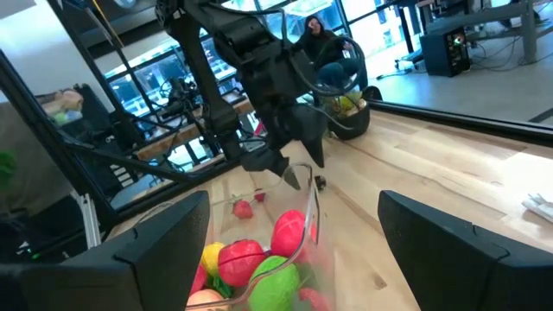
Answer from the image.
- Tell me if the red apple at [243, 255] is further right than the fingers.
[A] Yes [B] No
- [B]
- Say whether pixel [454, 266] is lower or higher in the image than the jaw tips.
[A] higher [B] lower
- [B]
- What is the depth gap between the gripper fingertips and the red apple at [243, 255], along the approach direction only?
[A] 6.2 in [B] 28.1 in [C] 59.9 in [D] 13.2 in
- [A]
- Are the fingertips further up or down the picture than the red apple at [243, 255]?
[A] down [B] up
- [B]
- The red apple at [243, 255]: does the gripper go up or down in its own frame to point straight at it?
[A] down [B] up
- [A]
